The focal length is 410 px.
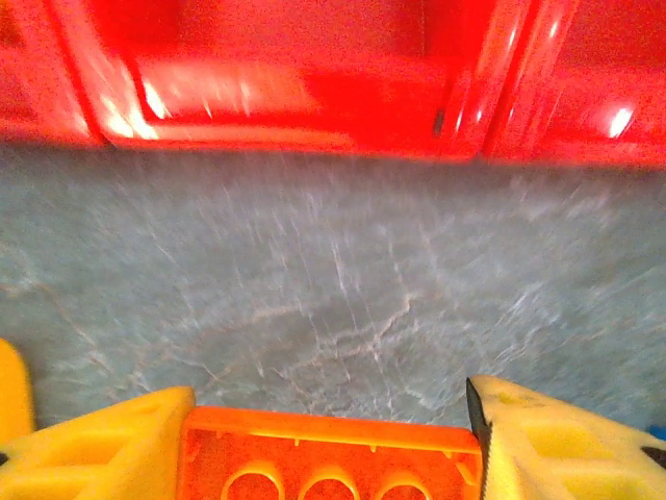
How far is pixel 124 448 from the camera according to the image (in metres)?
0.065

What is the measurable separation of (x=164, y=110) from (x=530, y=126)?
0.363ft

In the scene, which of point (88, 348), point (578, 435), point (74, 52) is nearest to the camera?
point (578, 435)

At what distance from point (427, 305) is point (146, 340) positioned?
105mm

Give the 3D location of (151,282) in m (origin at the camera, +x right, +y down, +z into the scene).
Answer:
(-0.065, 0.012, 0.151)

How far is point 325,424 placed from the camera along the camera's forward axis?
0.266ft

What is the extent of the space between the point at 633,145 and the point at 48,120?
0.183 meters

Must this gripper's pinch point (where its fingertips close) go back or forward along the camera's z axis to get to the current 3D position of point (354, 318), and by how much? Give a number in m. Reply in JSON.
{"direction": "forward", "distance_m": 0.059}

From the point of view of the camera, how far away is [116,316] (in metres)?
0.149

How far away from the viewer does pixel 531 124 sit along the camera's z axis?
0.404 ft

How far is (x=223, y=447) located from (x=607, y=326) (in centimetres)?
15.0

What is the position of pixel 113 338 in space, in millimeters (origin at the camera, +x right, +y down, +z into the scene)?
(-78, 32, 148)

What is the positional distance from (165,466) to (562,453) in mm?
69

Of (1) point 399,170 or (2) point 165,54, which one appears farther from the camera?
(1) point 399,170

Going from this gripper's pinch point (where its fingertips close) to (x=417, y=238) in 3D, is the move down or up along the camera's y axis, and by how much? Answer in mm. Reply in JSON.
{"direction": "up", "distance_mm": 40}

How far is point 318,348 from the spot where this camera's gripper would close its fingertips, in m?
0.057

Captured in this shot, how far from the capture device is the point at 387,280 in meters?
0.155

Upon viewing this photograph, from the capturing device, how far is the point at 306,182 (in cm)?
15.8

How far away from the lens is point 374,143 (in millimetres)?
129

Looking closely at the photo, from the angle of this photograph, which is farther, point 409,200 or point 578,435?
point 409,200

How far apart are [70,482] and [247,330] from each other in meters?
0.092

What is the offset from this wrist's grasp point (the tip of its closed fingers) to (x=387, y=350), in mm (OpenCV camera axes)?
(21, 2, 58)

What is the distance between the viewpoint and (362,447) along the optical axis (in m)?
0.076

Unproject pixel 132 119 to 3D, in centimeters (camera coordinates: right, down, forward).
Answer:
(-5.8, -3.9, 12.1)

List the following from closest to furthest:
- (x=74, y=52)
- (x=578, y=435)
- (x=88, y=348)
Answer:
(x=578, y=435) < (x=74, y=52) < (x=88, y=348)

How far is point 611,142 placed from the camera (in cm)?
13.0
